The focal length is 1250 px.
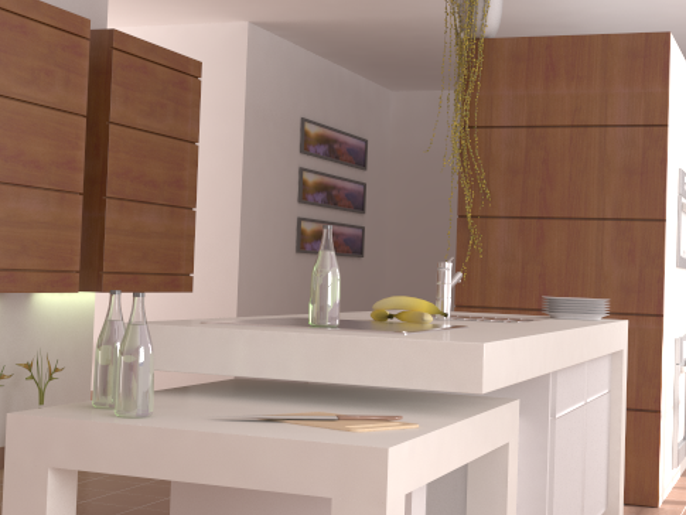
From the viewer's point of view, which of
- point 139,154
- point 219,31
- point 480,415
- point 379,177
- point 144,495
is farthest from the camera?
point 379,177

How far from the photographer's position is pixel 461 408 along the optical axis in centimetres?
272

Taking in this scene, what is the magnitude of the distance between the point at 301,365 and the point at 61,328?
361 centimetres

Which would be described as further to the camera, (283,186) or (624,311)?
(283,186)

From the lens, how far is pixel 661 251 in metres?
5.32

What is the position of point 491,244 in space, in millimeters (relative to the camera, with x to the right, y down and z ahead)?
(655, -61, 5566)

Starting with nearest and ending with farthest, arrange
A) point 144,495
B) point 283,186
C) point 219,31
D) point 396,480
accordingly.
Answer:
point 396,480
point 144,495
point 219,31
point 283,186

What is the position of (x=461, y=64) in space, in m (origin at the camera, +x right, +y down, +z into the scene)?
(0.53, -0.87, 5.64)

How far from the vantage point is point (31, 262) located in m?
5.09

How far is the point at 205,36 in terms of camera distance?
26.2 feet

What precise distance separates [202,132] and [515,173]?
298 centimetres

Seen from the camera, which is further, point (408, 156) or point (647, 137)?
point (408, 156)

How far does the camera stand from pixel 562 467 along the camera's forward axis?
355cm

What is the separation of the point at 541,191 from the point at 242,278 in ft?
9.48

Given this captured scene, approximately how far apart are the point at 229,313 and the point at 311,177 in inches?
59.7

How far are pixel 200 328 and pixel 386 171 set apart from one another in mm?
7997

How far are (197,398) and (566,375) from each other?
4.21 feet

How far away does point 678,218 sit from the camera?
19.0 ft

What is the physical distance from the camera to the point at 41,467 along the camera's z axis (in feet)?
7.45

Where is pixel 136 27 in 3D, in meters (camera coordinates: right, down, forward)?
(-1.36, -1.51, 8.16)

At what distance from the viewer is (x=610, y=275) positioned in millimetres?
5389

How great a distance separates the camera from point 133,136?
5.84 m

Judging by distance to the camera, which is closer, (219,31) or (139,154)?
(139,154)
